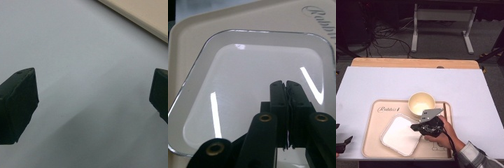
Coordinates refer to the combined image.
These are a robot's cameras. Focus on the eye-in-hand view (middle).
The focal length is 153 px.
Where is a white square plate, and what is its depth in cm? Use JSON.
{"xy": [238, 80], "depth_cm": 17.6}
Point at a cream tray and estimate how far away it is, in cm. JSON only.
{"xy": [238, 21], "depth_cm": 23.7}
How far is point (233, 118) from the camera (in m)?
0.152
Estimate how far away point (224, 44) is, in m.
0.211
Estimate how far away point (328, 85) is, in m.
0.166
